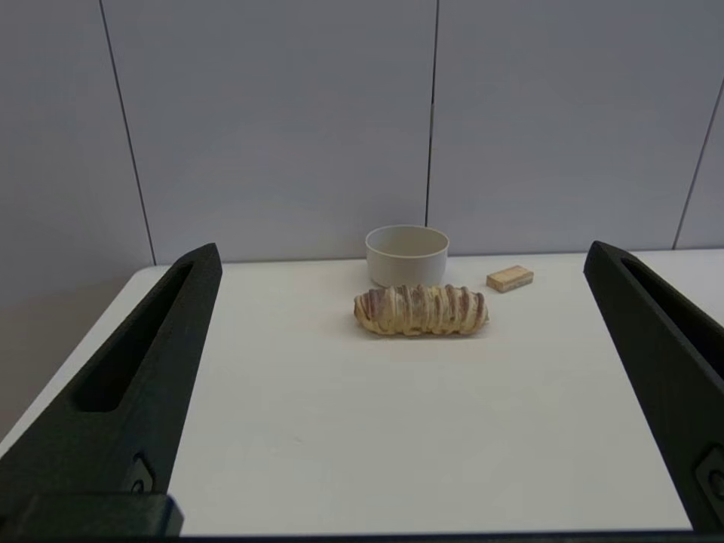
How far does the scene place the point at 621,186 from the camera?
71.0 cm

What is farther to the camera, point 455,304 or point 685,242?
point 685,242

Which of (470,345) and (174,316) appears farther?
(470,345)

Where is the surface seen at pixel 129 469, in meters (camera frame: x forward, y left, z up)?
(0.071, 0.034, -0.029)

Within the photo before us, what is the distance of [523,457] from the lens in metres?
0.389

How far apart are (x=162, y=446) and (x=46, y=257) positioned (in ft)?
2.454

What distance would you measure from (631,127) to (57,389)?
2.527 feet

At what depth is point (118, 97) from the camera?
614 mm

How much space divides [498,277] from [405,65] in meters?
0.298

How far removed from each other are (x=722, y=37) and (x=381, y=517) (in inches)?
28.50

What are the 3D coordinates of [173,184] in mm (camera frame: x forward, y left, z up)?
(667, 256, 118)

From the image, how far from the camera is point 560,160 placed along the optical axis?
0.686m

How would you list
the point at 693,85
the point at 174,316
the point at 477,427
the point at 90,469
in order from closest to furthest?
the point at 90,469, the point at 174,316, the point at 477,427, the point at 693,85

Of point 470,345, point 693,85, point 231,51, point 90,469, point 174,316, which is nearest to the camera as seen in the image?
point 90,469

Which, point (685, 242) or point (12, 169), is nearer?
point (12, 169)

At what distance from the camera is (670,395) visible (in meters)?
0.088

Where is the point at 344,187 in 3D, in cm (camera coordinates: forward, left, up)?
(68.5, 2.5, 11.8)

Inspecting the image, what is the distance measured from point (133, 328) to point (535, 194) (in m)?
0.696

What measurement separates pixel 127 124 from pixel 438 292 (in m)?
0.448

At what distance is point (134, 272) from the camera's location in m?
0.723

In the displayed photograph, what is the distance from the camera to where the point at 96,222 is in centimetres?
68.3

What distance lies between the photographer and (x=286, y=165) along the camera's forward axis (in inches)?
26.21

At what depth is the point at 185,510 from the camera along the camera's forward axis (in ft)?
1.147
